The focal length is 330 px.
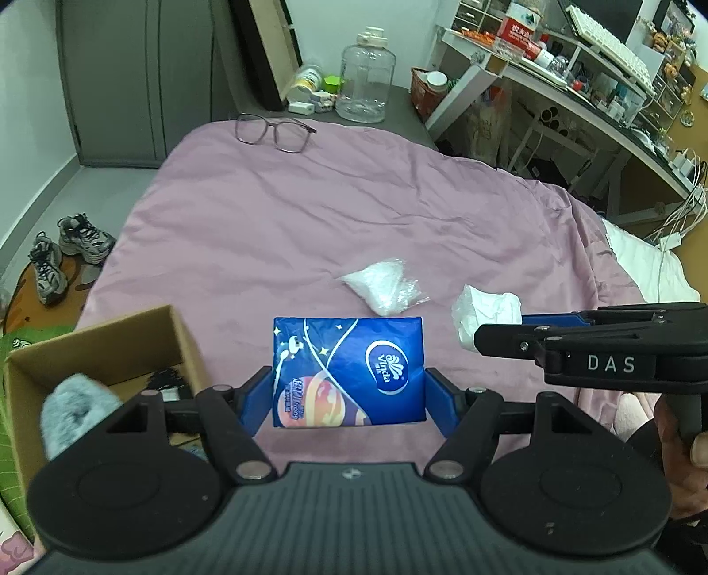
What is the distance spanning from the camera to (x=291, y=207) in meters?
0.412

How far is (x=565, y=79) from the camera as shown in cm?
57.9

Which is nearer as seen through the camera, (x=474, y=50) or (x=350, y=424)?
(x=350, y=424)

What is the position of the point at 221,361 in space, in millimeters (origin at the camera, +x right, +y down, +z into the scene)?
(-119, 62, 285)

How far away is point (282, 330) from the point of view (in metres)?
0.141

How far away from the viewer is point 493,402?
0.090 m

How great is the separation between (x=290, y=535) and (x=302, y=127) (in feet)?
1.838

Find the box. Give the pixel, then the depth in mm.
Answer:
[102,349], 194 mm

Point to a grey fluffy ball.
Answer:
[75, 408]

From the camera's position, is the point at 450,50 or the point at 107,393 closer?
the point at 107,393

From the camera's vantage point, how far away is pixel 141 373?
246 millimetres

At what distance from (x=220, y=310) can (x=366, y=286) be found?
0.150m

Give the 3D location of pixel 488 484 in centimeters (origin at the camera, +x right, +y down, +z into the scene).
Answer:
(2.7, 3.7, 5.2)

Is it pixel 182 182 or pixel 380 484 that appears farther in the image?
pixel 182 182

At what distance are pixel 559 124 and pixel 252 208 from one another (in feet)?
3.279

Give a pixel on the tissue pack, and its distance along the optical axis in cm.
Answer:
(349, 371), 13.7 cm

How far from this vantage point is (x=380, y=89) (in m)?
0.631

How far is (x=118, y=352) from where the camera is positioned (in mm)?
207

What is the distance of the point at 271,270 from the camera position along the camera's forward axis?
13.95 inches

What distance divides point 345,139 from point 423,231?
233mm

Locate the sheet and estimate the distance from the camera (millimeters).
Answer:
(309, 230), 398 millimeters
